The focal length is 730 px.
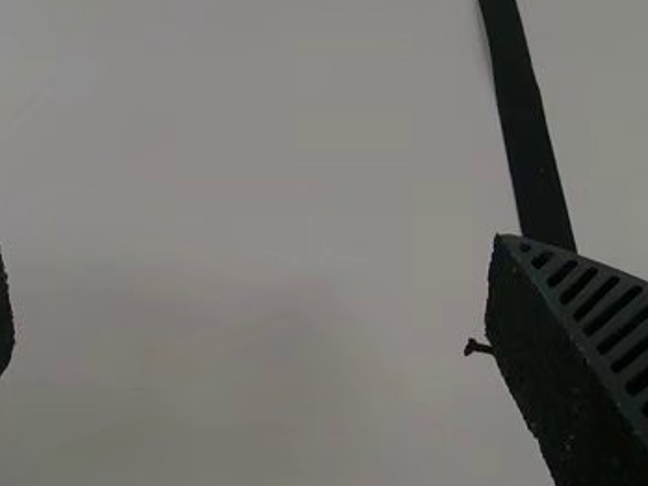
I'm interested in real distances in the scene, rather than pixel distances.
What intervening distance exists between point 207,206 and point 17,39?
18.4cm

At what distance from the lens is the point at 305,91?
41.0 centimetres

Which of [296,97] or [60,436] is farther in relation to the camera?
[296,97]

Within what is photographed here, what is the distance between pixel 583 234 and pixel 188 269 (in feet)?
0.610

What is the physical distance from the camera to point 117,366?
11.76 inches

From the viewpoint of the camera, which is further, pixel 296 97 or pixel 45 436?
pixel 296 97

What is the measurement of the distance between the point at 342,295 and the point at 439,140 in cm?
11.3

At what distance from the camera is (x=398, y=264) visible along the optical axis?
33.6cm

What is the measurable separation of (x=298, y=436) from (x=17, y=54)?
29.2 cm

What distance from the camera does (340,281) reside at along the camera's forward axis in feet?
1.078

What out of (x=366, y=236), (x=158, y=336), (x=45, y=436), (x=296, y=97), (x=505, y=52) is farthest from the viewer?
(x=505, y=52)

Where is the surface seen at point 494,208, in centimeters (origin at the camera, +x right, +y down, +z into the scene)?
(8.3, -1.6, 35.9)

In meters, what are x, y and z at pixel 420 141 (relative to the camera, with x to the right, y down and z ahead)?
(0.050, -0.053, 0.387)

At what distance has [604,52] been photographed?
17.22 inches

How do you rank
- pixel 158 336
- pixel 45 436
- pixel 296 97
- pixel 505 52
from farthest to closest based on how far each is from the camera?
pixel 505 52 → pixel 296 97 → pixel 158 336 → pixel 45 436

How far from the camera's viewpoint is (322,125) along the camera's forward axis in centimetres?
39.4

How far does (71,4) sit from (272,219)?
8.78 inches

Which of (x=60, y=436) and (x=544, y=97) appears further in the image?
(x=544, y=97)

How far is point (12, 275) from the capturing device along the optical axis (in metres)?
0.326

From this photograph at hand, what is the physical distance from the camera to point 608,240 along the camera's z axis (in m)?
0.348

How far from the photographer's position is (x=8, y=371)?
29.5cm

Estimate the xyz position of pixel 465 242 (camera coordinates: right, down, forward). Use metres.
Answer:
(0.066, 0.000, 0.345)

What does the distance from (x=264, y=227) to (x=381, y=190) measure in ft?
0.204
